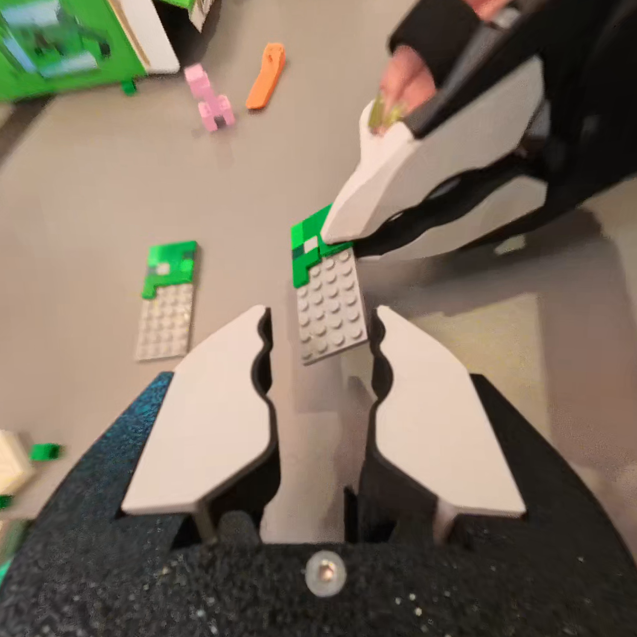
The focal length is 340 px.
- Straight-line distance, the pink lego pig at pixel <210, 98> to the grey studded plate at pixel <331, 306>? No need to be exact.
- About 9 inches
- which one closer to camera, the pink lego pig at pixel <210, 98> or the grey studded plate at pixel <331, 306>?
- The grey studded plate
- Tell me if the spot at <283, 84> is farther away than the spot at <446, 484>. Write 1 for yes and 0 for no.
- 1
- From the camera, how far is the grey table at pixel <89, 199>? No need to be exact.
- About 11 inches
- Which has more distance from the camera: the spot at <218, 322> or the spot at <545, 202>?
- The spot at <218, 322>
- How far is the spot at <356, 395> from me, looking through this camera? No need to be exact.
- About 7 inches
